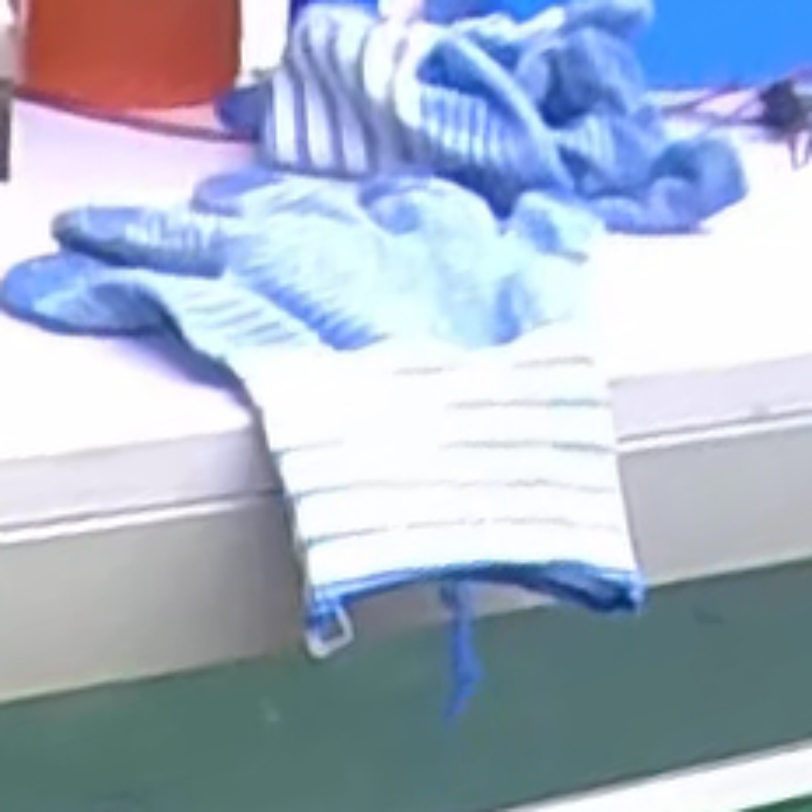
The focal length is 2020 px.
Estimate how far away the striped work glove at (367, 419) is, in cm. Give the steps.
Endpoints: (0, 297), (593, 297)
Physical size ≈ 13.4 cm
Size in pixels = 593 - 0 = 593 px
Distance from the camera = focal length · physical size / size in pixels = 2020 · 13.4 / 593 = 45.6 cm
